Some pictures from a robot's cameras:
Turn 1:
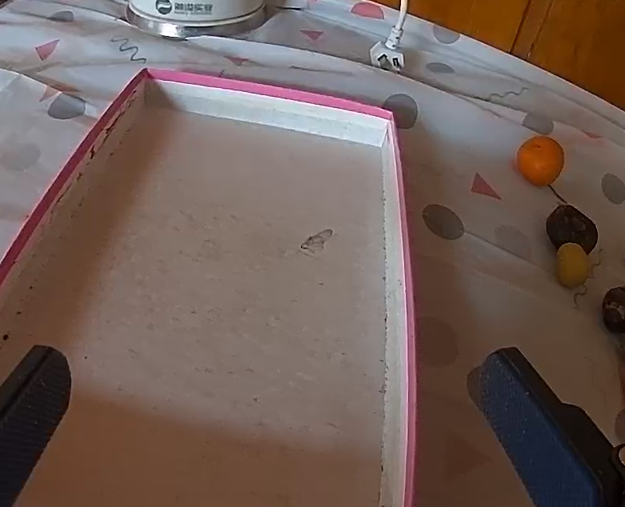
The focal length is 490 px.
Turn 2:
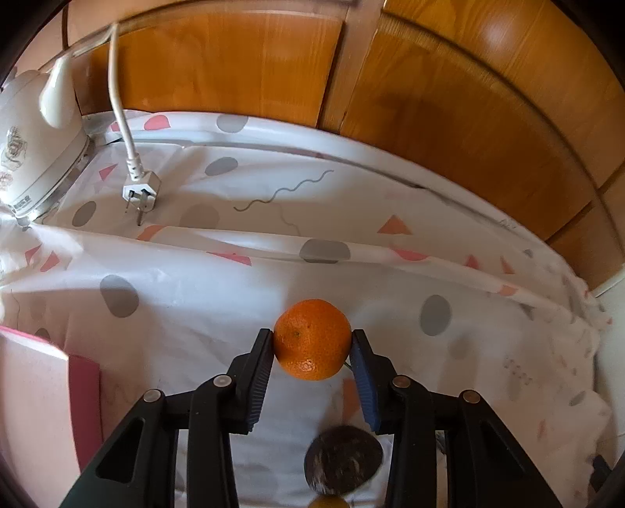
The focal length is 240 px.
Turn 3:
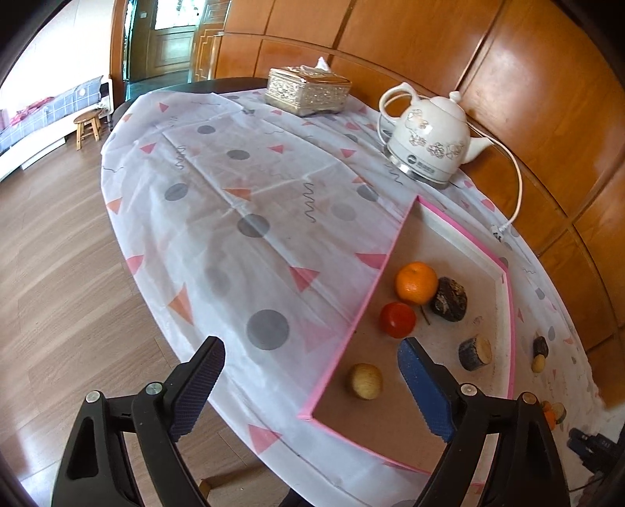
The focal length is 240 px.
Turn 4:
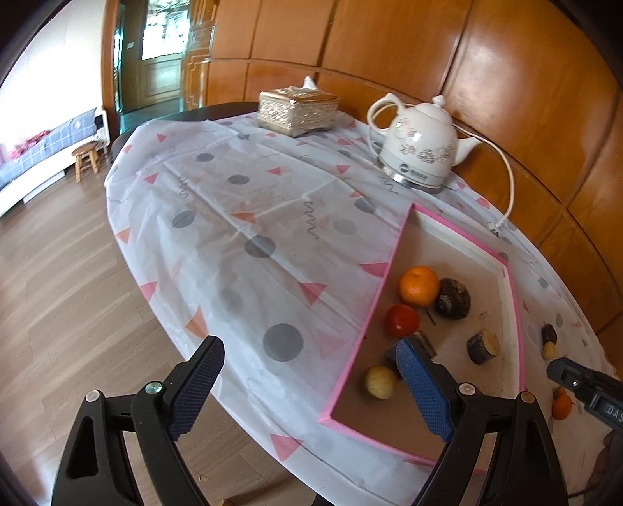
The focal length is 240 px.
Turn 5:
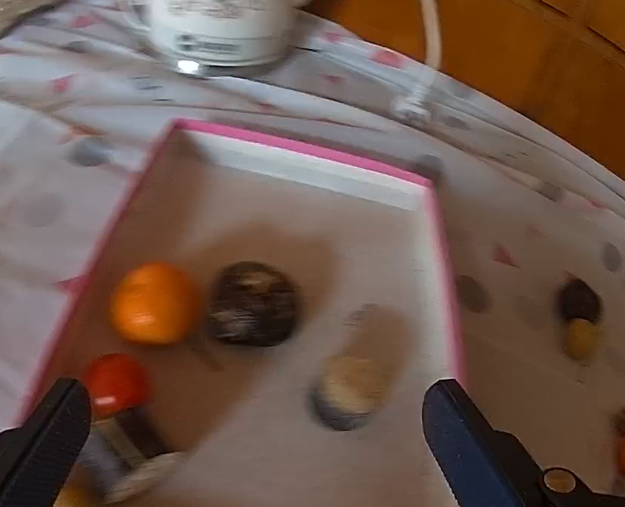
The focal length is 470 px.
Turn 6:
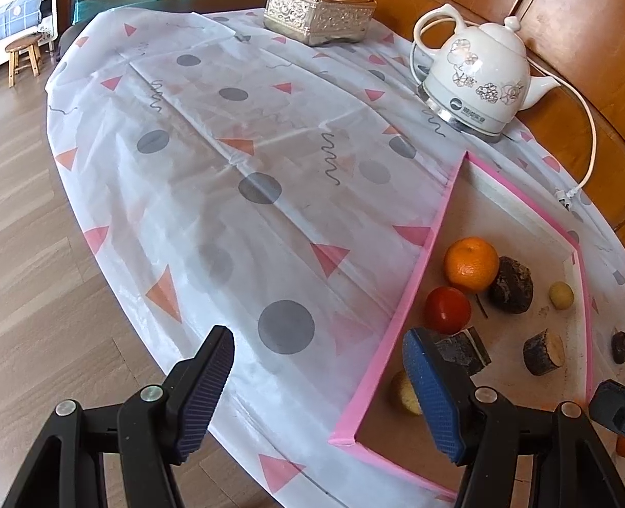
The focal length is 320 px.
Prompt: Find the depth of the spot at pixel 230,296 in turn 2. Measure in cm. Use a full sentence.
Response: The camera depth at the spot at pixel 230,296 in turn 2 is 12.9 centimetres.

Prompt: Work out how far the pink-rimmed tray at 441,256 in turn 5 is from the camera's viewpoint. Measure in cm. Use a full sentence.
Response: Along the camera's viewing axis, the pink-rimmed tray at 441,256 in turn 5 is 27.5 centimetres out.

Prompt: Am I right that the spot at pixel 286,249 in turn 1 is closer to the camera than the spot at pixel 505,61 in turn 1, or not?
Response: Yes

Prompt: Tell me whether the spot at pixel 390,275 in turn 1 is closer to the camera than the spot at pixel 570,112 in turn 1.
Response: Yes

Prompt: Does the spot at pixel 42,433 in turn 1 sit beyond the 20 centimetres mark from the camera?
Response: No

